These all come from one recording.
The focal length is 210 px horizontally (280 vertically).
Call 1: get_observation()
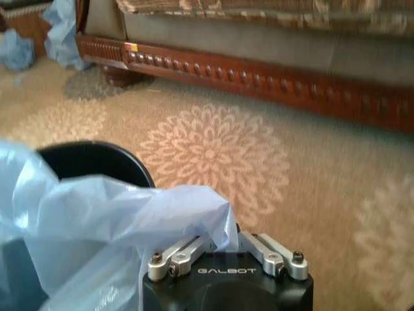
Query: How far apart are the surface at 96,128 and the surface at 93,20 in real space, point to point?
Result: 0.309 metres
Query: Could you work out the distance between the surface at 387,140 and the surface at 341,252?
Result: 0.372 metres
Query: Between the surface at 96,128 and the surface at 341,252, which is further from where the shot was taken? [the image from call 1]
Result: the surface at 96,128
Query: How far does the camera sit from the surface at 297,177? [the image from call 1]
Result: 0.557 metres
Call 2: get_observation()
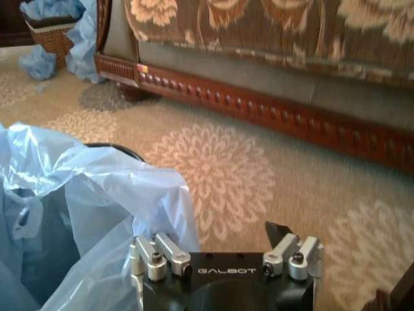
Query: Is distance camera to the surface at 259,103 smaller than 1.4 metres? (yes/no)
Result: yes
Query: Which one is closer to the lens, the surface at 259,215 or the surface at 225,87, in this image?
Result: the surface at 259,215
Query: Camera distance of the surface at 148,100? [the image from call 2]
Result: 1.025 metres
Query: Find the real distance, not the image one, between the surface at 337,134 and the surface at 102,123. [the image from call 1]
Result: 0.779 metres
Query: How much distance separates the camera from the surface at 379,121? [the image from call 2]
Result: 0.570 metres
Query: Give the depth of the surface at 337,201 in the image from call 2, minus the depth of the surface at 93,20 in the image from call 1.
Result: -0.157 metres
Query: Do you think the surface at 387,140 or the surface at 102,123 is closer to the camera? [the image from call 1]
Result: the surface at 387,140
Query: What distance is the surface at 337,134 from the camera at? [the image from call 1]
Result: 0.651 metres
